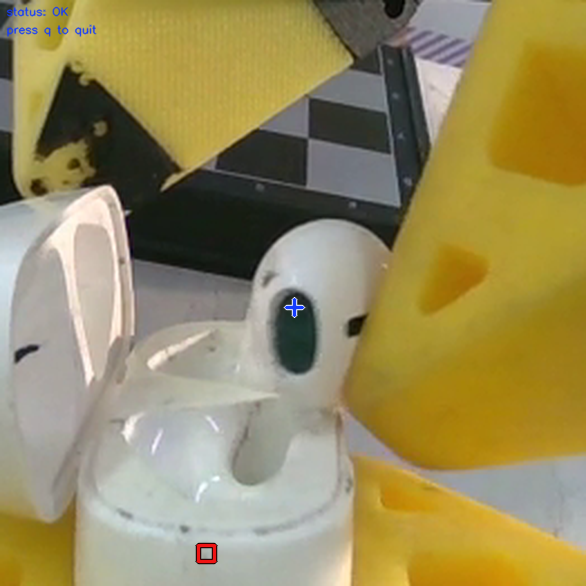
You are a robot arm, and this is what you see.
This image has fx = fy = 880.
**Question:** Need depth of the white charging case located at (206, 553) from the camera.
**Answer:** 2.1 in

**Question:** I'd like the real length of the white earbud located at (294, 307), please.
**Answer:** 0.6 in

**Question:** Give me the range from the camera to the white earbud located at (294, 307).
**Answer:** 2.7 in

